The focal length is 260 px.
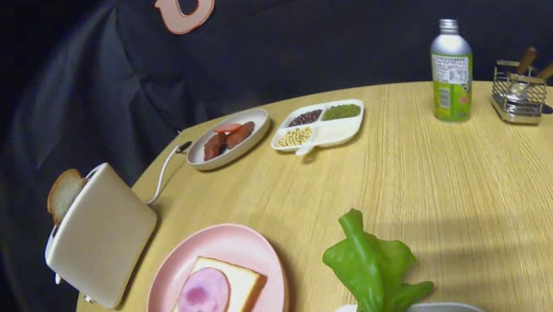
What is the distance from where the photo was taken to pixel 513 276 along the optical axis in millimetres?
125

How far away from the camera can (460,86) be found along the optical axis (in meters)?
0.29

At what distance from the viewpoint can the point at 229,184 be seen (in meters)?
0.45

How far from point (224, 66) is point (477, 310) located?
0.98 meters

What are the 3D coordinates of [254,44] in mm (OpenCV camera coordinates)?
(-103, -402, 762)

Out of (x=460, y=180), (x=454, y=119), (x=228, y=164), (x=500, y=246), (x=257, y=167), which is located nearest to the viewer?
(x=500, y=246)

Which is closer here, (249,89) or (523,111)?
(523,111)

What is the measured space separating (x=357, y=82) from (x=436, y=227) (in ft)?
1.91

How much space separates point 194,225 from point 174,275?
0.12 meters

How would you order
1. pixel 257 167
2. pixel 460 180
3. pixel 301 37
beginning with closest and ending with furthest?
1. pixel 460 180
2. pixel 257 167
3. pixel 301 37

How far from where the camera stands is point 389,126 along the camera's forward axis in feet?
1.30

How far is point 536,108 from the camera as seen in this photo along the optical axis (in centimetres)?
24.5

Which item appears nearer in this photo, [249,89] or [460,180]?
[460,180]

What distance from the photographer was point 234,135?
57.4 cm

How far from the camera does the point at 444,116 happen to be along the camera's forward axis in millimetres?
343

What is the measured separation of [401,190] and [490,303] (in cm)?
17.6

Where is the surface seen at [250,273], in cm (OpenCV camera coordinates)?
(-3.4, 12.7, 23.4)

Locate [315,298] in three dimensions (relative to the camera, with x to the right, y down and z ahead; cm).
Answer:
(2.7, 15.0, 20.7)

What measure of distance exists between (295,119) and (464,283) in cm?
45.5

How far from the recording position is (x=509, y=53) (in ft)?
1.36

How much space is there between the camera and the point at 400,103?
45.3cm

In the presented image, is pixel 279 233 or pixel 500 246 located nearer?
pixel 500 246

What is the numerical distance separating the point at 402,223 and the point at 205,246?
244mm
